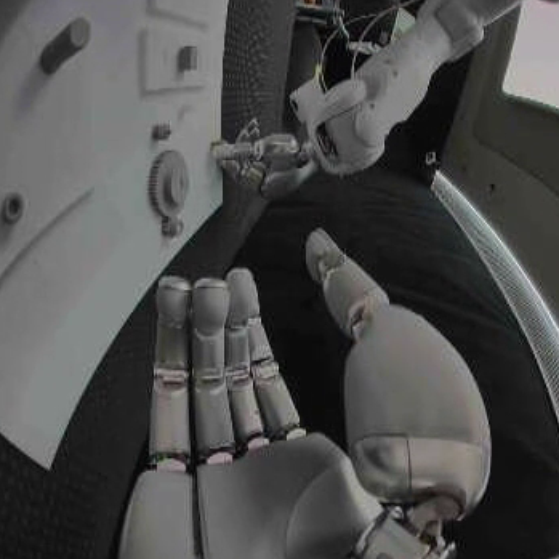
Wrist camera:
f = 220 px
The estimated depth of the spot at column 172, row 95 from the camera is 18.8 cm.
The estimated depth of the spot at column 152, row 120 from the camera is 17.6 cm.
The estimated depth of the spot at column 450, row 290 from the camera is 104.2 cm.
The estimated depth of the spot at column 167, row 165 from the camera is 20.5 cm.
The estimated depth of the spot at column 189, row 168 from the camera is 26.5 cm.
